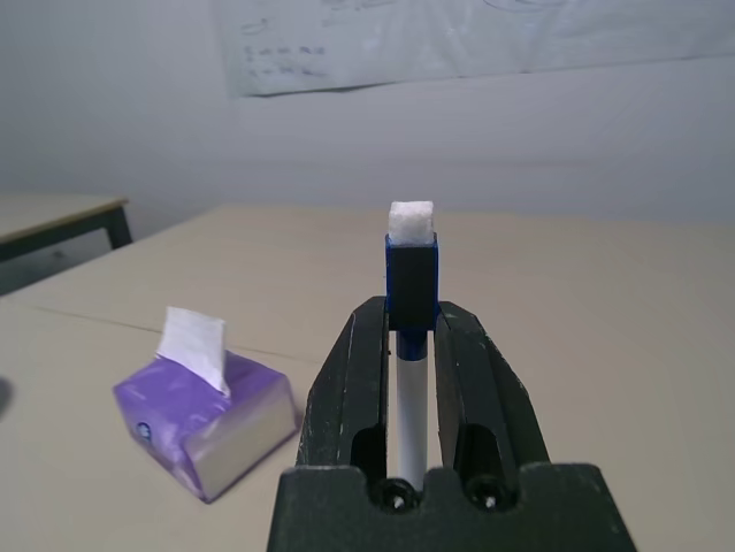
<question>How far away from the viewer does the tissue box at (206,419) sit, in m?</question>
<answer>0.325</answer>
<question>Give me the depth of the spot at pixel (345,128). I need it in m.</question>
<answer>1.385</answer>
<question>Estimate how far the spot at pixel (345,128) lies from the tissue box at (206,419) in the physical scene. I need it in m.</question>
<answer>1.198</answer>
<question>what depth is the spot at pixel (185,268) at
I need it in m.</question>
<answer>0.784</answer>
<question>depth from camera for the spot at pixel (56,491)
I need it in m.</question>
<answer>0.348</answer>
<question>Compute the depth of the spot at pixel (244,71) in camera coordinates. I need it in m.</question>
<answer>1.438</answer>
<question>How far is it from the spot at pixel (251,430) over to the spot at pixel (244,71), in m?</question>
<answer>1.369</answer>
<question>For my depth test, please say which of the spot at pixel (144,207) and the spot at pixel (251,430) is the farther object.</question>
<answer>spot at pixel (144,207)</answer>
